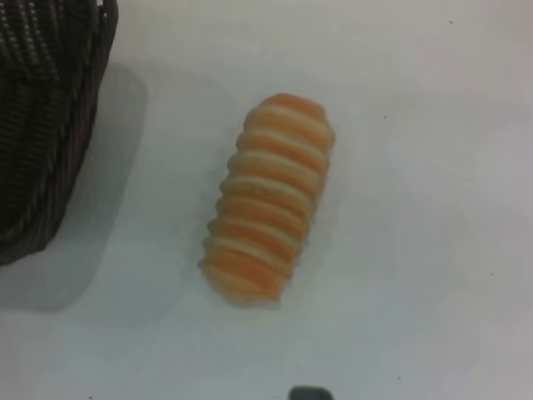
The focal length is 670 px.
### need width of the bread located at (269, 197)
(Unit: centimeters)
6.4 centimeters.

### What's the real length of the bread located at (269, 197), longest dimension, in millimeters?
145 millimeters.

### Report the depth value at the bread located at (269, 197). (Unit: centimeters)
41.8 centimeters.

